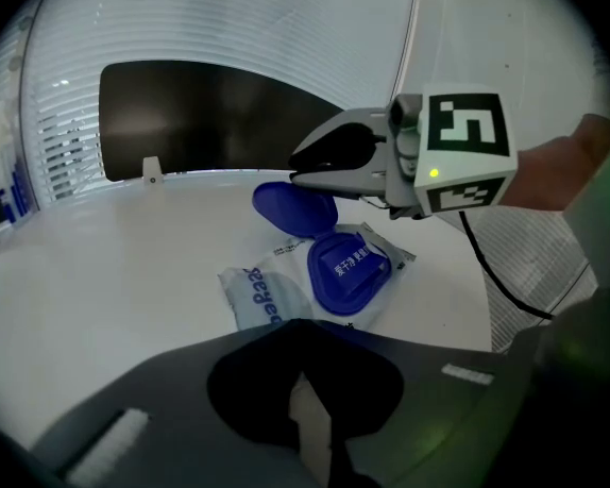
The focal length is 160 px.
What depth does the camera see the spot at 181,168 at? 283 millimetres
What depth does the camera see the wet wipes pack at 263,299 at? 117 millimetres
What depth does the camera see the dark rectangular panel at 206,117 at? 253 millimetres
